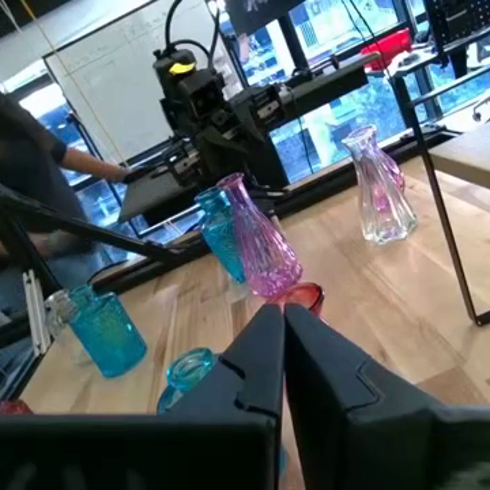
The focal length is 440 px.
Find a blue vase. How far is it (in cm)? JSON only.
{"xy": [219, 225], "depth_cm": 56.1}
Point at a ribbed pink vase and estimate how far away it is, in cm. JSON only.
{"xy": [274, 270], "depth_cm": 53.3}
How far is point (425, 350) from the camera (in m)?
0.345
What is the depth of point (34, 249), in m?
0.763
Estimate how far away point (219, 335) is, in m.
0.506
